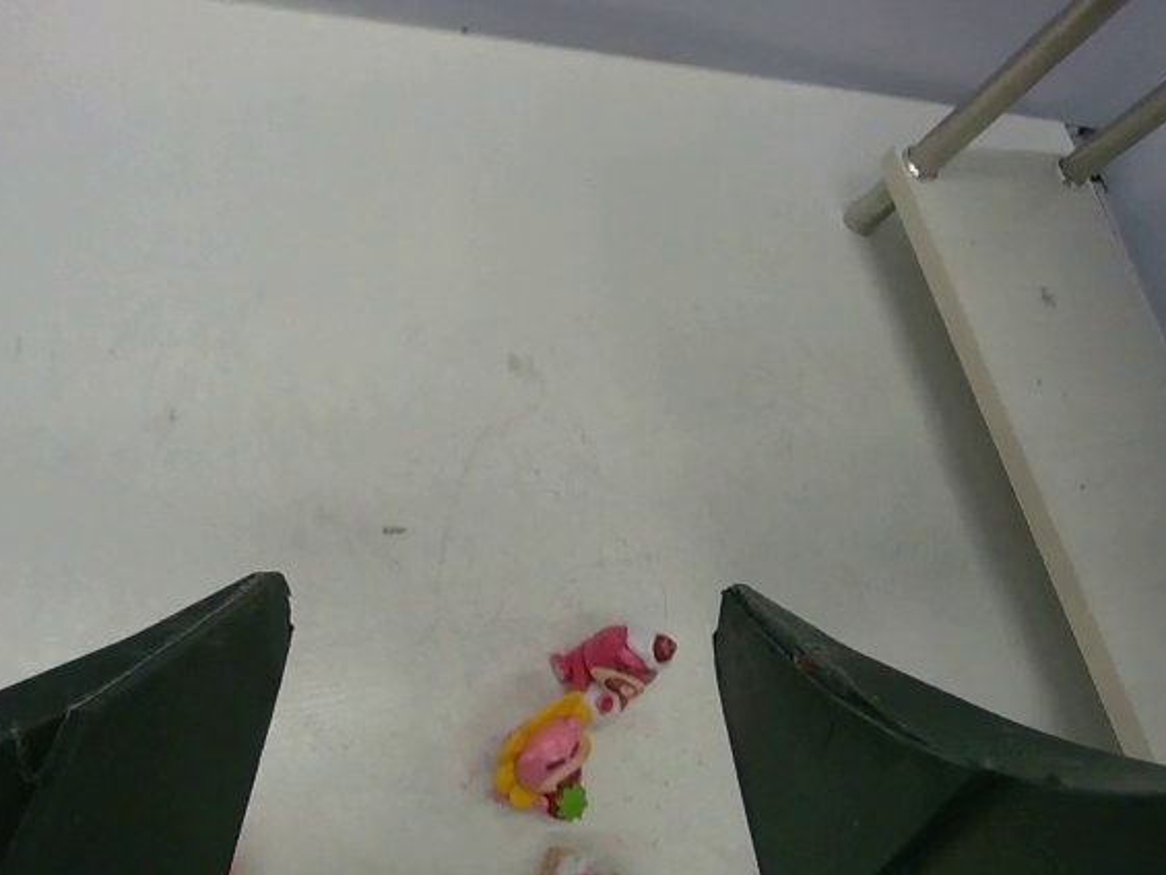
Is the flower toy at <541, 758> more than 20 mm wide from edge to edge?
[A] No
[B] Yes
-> B
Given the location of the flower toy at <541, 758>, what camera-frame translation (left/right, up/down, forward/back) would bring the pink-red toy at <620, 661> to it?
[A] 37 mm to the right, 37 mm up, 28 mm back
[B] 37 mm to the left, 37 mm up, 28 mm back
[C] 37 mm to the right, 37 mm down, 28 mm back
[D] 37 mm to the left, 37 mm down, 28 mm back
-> D
